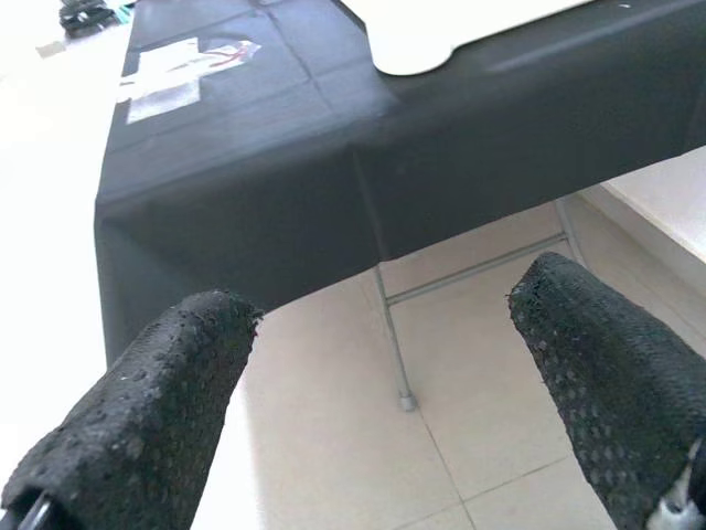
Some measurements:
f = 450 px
| the surface at column 282, row 189 camera range (mm) | 272 |
| viewer distance to the surface at column 592, row 319 (mm) | 75 |
| the surface at column 523, row 298/the surface at column 143, row 178 closer to camera | surface at column 523, row 298 |
| spatial distance the surface at column 217, row 305 to the surface at column 291, row 232 (mm) | 207 |
